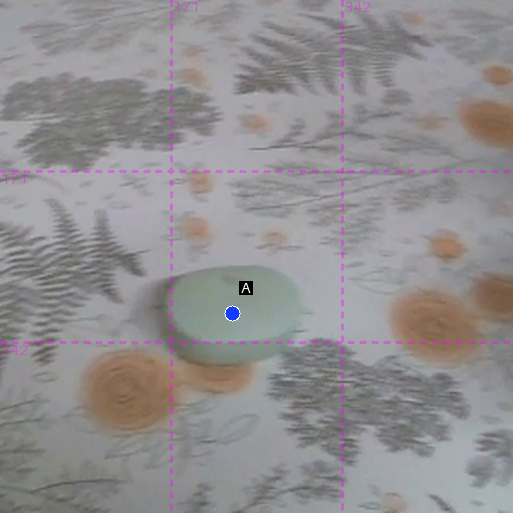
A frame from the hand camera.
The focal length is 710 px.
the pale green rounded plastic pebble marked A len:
61 millimeters
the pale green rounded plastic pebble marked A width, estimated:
43 millimeters
